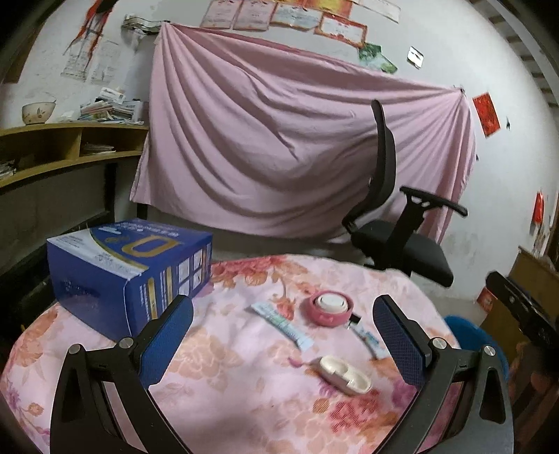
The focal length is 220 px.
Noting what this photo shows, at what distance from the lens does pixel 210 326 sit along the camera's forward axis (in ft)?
0.650

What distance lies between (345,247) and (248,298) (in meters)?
0.995

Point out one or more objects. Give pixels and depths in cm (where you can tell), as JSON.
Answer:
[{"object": "black office chair", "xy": [395, 231], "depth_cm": 58.7}, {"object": "pink sheet", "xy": [287, 147], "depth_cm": 95.4}, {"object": "bowl", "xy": [37, 112]}]

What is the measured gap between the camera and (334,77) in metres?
0.814

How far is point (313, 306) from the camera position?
0.826ft

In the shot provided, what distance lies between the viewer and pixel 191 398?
0.395 feet

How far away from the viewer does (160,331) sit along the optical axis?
0.233 feet

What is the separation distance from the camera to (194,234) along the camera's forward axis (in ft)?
0.877

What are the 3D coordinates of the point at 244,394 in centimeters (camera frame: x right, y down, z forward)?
(-2.9, 12.9, 13.8)

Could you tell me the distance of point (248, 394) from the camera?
138mm

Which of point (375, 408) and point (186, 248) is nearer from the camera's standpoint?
point (375, 408)

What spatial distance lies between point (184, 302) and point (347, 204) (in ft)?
3.451

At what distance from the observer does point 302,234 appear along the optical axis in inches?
43.50

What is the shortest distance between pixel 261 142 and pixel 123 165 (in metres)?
0.859

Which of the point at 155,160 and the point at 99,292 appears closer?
the point at 99,292

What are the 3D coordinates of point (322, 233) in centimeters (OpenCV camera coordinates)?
(22.1, -1.3, 110.4)

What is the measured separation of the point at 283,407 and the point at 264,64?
1171mm

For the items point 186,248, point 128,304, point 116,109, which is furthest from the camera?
point 116,109
